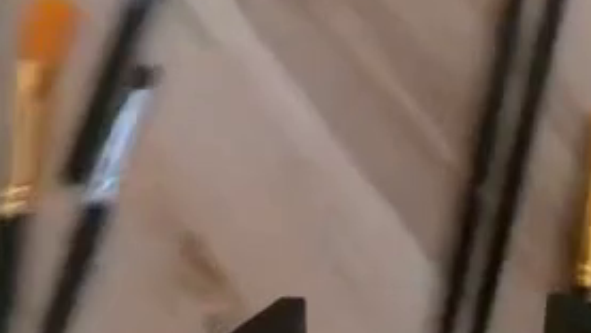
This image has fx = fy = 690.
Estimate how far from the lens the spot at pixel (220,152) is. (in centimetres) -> 18 cm.
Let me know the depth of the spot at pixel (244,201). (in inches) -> 7 in.
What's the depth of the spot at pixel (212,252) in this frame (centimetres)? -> 18 cm.
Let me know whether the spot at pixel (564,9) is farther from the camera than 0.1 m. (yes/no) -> Yes.
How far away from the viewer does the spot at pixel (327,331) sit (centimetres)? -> 18 cm.
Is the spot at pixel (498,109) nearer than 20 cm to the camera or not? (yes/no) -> Yes.
